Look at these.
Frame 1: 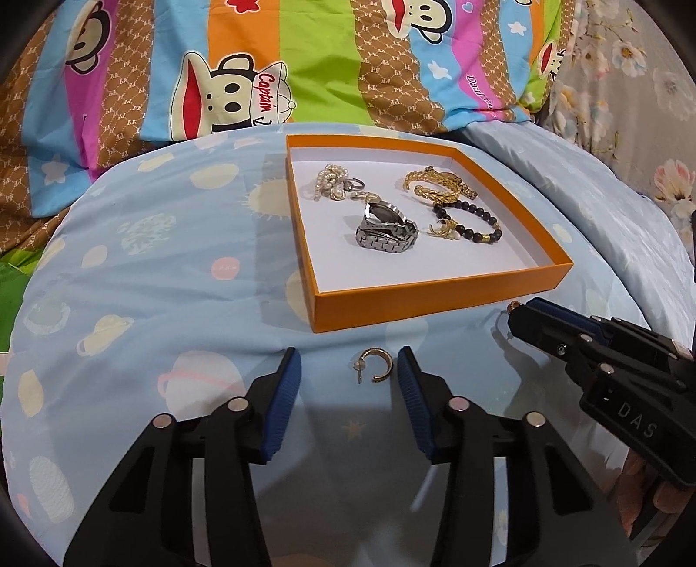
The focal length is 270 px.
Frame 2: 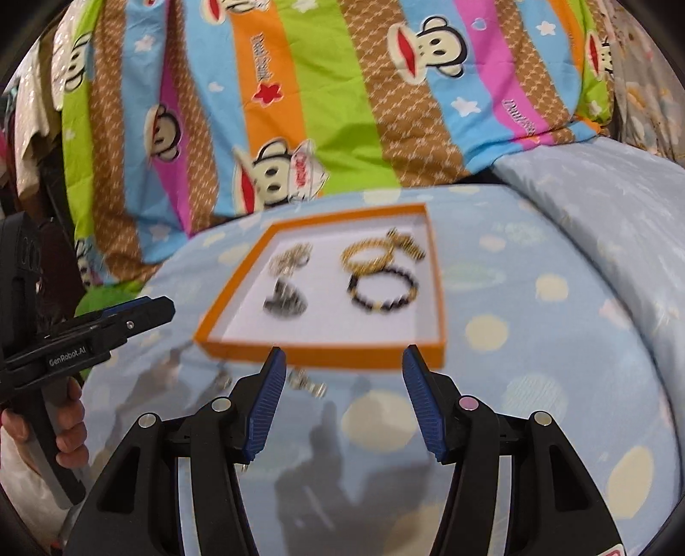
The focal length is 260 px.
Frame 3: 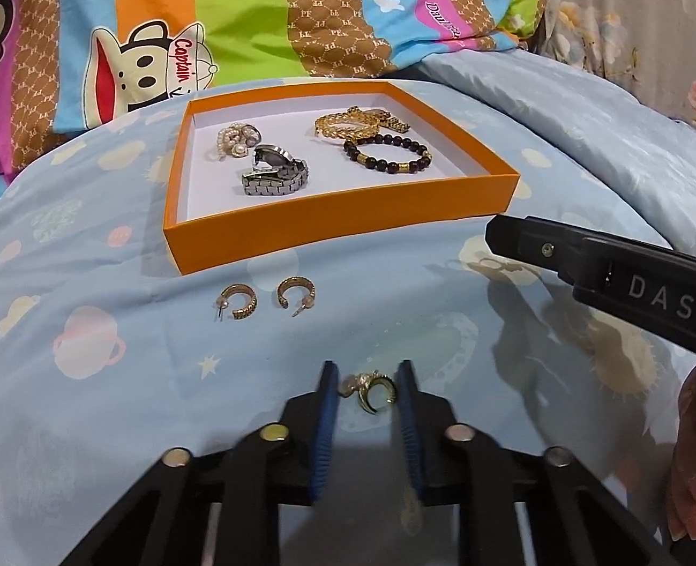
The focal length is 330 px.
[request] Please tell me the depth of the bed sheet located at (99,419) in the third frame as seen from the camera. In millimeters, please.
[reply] approx. 103 mm
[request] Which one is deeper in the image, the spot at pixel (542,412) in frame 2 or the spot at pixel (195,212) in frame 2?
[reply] the spot at pixel (195,212) in frame 2
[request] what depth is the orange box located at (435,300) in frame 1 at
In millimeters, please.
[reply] approx. 136 mm
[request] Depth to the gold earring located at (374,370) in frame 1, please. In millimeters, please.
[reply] approx. 126 mm
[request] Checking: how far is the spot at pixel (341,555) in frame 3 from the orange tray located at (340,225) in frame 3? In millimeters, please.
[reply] approx. 146 mm
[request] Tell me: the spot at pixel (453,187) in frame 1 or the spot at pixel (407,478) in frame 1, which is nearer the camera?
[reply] the spot at pixel (407,478) in frame 1
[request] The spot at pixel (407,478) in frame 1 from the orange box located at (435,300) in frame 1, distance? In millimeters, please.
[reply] approx. 90 mm
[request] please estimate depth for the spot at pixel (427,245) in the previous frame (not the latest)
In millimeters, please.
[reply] approx. 279 mm
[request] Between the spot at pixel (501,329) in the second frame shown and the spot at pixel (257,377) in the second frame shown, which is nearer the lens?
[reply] the spot at pixel (257,377) in the second frame shown
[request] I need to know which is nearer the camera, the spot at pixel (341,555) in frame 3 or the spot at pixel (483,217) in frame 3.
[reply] the spot at pixel (341,555) in frame 3
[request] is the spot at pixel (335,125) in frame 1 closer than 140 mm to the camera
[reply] no
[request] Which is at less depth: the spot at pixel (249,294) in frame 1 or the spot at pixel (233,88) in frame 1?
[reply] the spot at pixel (249,294) in frame 1
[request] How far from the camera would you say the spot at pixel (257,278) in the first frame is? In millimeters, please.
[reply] approx. 154 mm
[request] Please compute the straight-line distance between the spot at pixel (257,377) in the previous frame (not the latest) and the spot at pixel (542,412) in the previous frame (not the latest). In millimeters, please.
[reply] approx. 104 mm
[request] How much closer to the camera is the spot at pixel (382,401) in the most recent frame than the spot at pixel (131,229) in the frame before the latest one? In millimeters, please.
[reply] 399 mm
